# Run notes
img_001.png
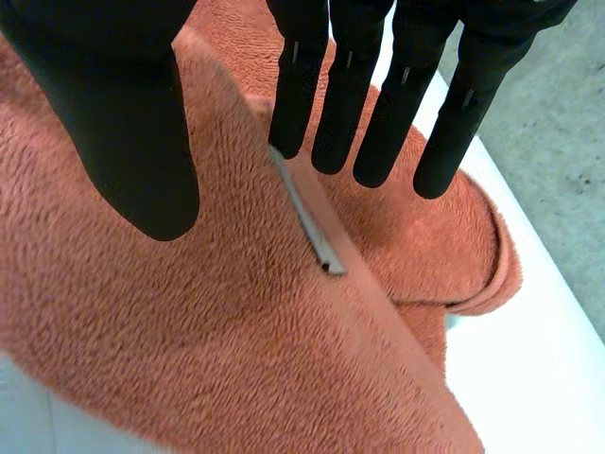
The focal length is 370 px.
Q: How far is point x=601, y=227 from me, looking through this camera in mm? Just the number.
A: 441
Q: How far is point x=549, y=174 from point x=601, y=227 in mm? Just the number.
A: 86
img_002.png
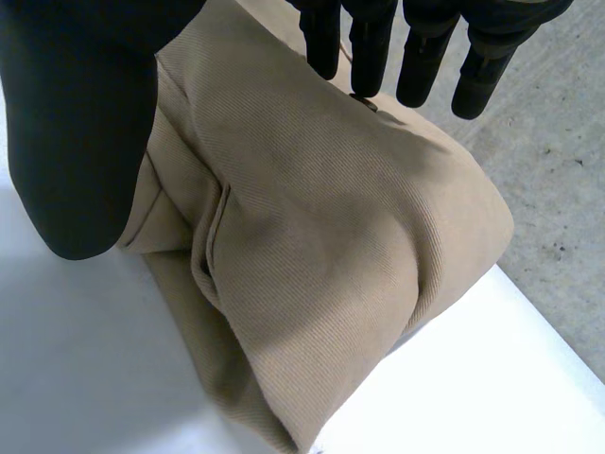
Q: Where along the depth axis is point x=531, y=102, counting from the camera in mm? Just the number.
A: 525
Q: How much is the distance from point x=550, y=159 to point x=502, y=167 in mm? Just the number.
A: 60
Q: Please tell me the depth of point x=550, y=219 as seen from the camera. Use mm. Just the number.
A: 509
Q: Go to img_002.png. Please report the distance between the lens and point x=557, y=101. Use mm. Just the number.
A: 508
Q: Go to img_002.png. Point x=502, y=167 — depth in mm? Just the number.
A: 546
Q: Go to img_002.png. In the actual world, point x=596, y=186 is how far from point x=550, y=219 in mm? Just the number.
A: 66
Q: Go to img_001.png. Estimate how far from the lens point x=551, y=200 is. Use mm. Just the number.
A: 477
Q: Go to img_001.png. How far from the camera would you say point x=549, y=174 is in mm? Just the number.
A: 477
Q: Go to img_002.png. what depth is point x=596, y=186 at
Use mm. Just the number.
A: 480
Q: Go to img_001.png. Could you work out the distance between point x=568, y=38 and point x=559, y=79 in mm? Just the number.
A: 49
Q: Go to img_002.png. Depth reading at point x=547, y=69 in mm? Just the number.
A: 515
